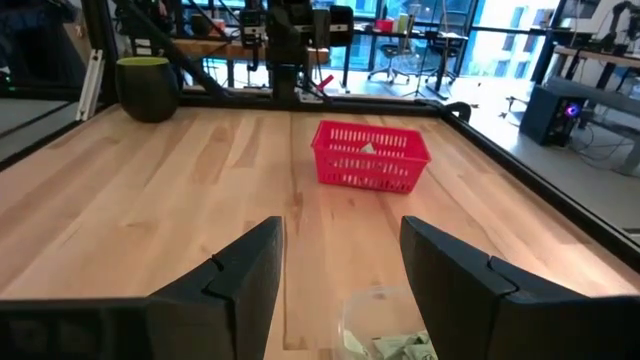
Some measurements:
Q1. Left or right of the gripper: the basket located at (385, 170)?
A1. right

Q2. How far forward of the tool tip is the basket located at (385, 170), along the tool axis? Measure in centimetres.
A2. ~29.4 centimetres

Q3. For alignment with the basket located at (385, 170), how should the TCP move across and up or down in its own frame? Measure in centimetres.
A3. right by 7.4 centimetres / down by 8.0 centimetres

